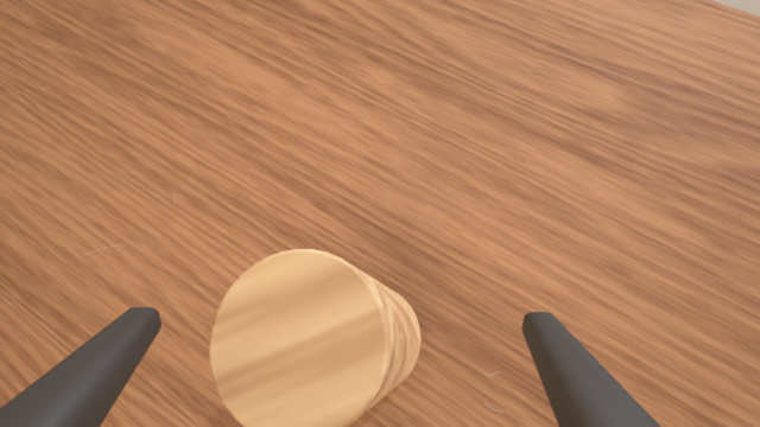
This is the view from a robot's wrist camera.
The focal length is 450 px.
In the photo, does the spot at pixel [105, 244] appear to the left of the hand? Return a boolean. true
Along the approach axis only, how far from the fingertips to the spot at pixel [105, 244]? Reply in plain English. The along-axis distance from the fingertips to the spot at pixel [105, 244] works out to 10.0 cm.
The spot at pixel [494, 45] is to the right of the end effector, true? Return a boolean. true
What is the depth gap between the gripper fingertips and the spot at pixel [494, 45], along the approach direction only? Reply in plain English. Looking down the gripper's axis, the fingertips are behind the spot at pixel [494, 45] by 13.6 cm.
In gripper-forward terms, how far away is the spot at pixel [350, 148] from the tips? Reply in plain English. For the fingertips to be even with the spot at pixel [350, 148], the arm must advance 11.3 cm.
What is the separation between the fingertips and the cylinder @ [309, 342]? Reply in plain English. The gap between the jaw tips and the cylinder @ [309, 342] is about 1.4 cm.
